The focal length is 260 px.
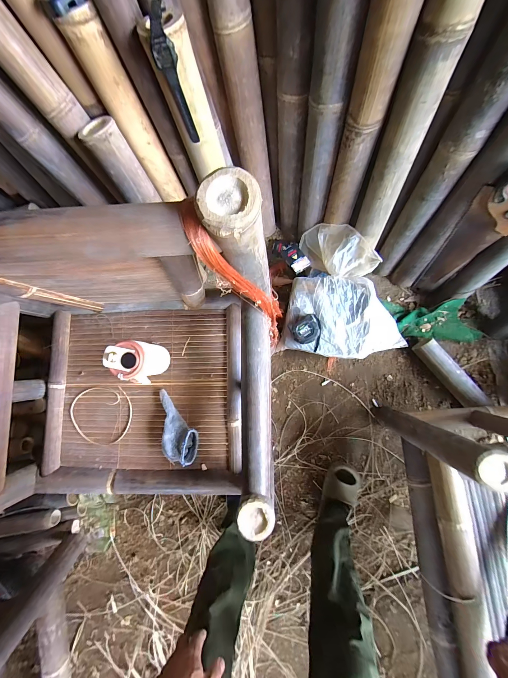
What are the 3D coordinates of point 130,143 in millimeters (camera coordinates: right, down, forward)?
(-294, -466, 626)

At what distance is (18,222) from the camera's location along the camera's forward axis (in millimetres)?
308

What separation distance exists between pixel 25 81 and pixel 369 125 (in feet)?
2.25

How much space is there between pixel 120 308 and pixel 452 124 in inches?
33.00

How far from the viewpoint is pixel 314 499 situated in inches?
35.99

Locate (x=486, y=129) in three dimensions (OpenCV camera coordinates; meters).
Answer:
(0.432, -0.390, 0.488)

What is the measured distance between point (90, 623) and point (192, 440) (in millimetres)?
911

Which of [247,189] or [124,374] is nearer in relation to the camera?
[247,189]

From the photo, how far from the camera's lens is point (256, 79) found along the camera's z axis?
57.8 cm

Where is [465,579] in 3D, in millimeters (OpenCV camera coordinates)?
(470, 533, 582)

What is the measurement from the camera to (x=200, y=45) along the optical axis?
0.54m

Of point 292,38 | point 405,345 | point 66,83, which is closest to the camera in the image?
point 292,38

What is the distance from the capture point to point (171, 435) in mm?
608

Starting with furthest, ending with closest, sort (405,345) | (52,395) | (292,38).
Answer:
(405,345)
(52,395)
(292,38)

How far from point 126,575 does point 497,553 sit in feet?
3.62

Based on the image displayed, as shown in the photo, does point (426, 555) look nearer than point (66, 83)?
No

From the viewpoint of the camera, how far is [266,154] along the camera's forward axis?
0.73 m

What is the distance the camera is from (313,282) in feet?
2.82

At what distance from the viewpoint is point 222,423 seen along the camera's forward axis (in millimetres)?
648

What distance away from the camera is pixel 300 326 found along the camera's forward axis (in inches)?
32.69

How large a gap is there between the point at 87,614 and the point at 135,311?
1092mm

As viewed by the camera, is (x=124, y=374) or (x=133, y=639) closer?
(x=124, y=374)

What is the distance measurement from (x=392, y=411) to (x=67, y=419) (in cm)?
94.5
